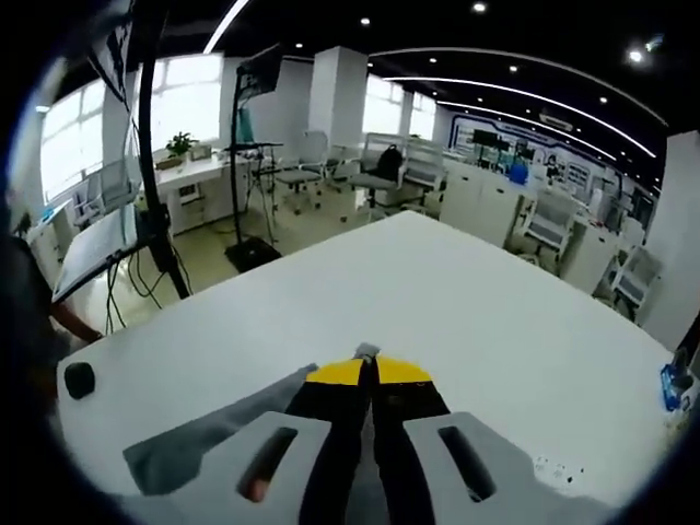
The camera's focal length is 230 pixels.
Compared with pixel (363, 207), is pixel (427, 129) farther from the camera?
(A) No
(B) Yes
B

I want to know how far pixel (349, 225) is from the camera.
(A) 5.14m
(B) 2.39m
(C) 11.08m
B

Estimate depth: pixel (421, 416).
(A) 0.13m
(B) 0.06m
B

How far do you reckon pixel (363, 207) is from pixel (349, 225)?
(A) 0.39m
(B) 0.62m
(C) 0.97m
(D) 1.53m
B

Pixel (526, 202) or pixel (191, 359), which one's closer?
(A) pixel (191, 359)
(B) pixel (526, 202)
A

Estimate how far from the lens pixel (233, 254) is.
(A) 1.75m
(B) 4.10m
(C) 2.67m
A

Between pixel (421, 416) and pixel (526, 202), how far is it?
(A) 1.69m
(B) 2.57m
B

